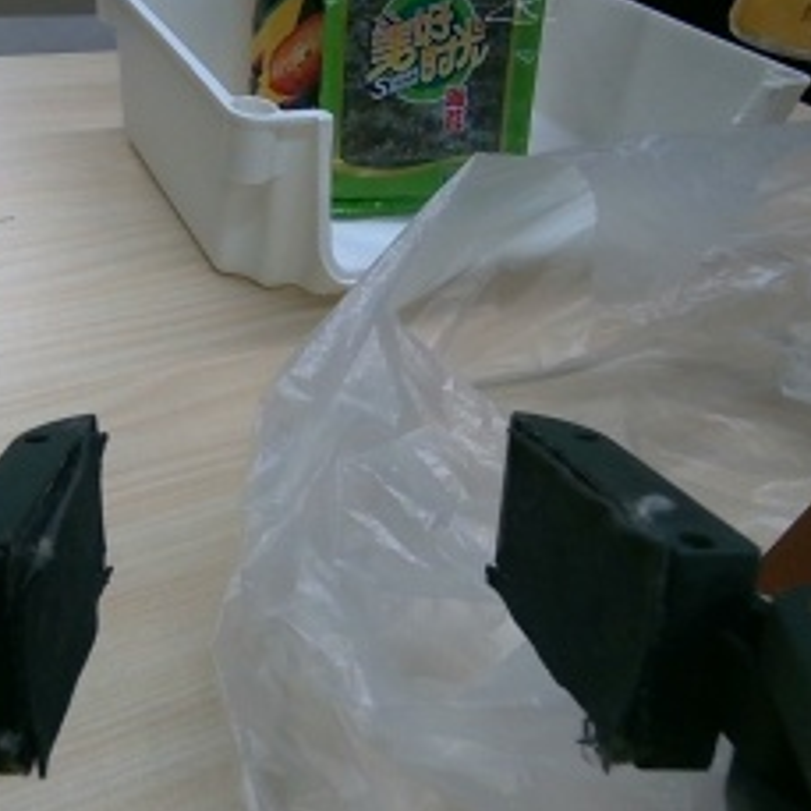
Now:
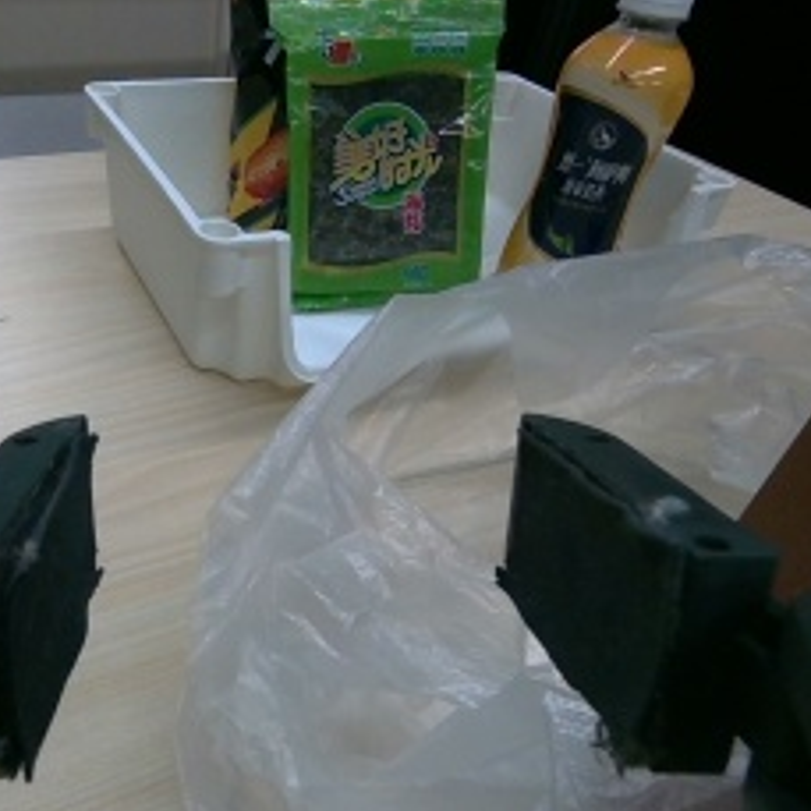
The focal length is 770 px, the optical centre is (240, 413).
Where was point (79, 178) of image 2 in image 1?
[84, 79]
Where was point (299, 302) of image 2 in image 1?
[331, 203]
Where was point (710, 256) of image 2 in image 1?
[807, 140]
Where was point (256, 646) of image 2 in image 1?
[320, 549]
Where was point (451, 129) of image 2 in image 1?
[500, 14]
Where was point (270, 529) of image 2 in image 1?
[333, 418]
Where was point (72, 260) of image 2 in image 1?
[80, 160]
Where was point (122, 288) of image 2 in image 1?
[135, 190]
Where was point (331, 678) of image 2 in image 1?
[406, 586]
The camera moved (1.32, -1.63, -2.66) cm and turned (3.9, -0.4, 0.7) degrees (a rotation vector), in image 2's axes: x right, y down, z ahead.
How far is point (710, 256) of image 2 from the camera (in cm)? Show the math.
Same point in image 1: (807, 140)
Lens distortion: small
With the camera's turn undone = (807, 140) rotated by (-3.9, 0.4, -0.7) degrees = (800, 190)
Shift in x = 800 − 710 = 90 px
Pixels from centre = 800 − 240 = 560 px
Depth = (focal length × move right − pixels from centre × move ahead) / shift = (770 × 1.32 − 560 × (-2.66)) / 90 = (1016.4 − (-1489.6)) / 90 = 2506 / 90 = 27.8 cm
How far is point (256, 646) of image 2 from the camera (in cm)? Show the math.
Same point in image 1: (320, 549)
Lens distortion: small
With the camera's turn undone = (320, 549) rotated by (-3.9, 0.4, -0.7) degrees = (329, 603)
Shift in x = 329 − 256 = 73 px
Pixels from centre = 329 − 240 = 89 px
Depth = (focal length × move right − pixels from centre × move ahead) / shift = (770 × 1.32 − 89 × (-2.66)) / 73 = (1016.4 − (-236.74)) / 73 = 1253.14 / 73 = 17.2 cm
